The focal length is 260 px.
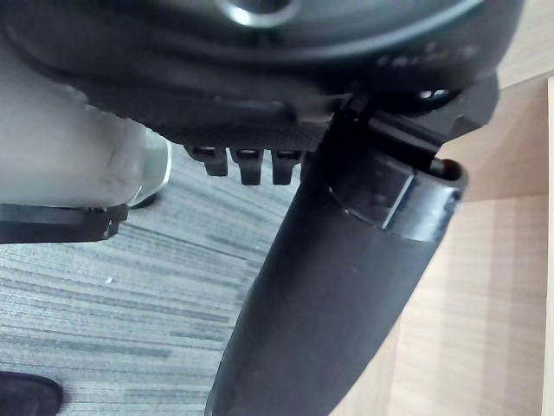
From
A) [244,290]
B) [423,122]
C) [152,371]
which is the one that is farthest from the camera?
[244,290]

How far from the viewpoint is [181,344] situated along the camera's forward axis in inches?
19.05

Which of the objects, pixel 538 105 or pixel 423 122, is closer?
pixel 423 122

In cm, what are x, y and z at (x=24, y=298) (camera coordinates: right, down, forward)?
(-37.9, 11.1, 37.1)

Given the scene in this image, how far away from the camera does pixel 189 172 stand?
1.678 feet

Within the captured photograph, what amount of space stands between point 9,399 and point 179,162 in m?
0.42

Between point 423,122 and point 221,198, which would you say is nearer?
point 423,122

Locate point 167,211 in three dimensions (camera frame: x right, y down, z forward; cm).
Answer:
(-22.4, -1.9, 48.4)

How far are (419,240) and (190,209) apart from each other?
508 millimetres

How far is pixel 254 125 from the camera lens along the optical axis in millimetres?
64

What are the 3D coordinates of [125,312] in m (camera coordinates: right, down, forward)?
(-0.272, 0.152, 0.439)

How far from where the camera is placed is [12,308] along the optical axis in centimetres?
36.2

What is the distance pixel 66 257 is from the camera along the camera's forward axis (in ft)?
1.31

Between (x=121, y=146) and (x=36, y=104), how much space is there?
0.03 m

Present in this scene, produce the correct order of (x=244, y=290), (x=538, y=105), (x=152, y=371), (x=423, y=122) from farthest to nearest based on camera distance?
(x=244, y=290) → (x=152, y=371) → (x=538, y=105) → (x=423, y=122)

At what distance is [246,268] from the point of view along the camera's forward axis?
0.56m

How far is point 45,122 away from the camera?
0.234ft

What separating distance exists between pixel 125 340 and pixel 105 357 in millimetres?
35

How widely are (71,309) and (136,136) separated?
440 millimetres

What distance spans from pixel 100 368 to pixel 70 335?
0.234 feet

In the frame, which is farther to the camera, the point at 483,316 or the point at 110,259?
the point at 483,316

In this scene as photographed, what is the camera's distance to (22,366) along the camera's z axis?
36.3 cm

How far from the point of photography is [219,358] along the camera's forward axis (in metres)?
0.52
